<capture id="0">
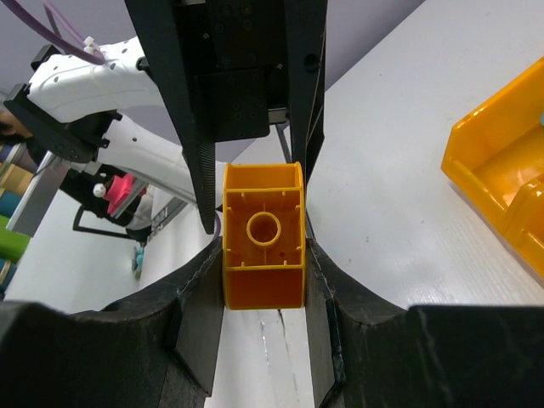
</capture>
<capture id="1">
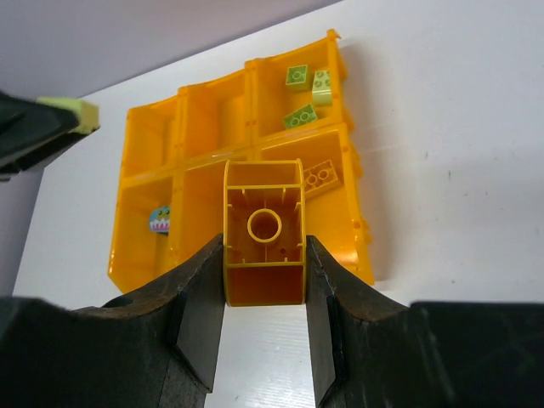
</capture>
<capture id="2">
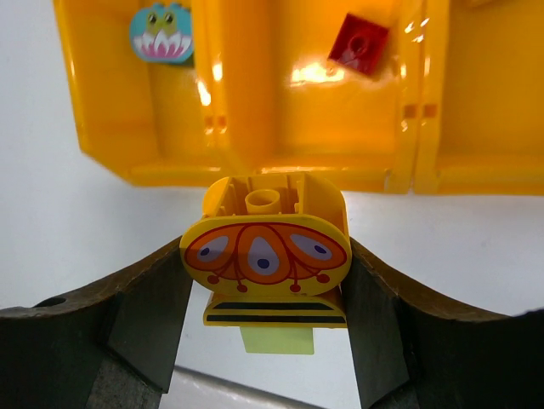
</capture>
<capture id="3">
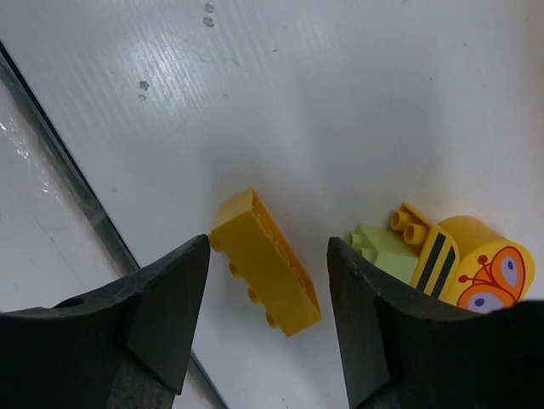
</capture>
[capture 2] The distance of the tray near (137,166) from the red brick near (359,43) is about twenty-one centimetres.
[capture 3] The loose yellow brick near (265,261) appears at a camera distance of fourteen centimetres.
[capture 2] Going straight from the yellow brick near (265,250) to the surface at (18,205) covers forty-four centimetres.
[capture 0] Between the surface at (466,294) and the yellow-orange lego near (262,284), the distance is thirty-three centimetres.
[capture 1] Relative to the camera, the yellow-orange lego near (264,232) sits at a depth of fourteen centimetres.
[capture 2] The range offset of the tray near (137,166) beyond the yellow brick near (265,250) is eighteen centimetres.
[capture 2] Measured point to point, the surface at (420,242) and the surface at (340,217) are sixteen centimetres apart.
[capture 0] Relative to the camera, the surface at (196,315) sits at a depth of nine centimetres.
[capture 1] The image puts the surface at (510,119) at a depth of thirty-eight centimetres.
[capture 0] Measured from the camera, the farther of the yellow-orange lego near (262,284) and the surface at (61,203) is the surface at (61,203).
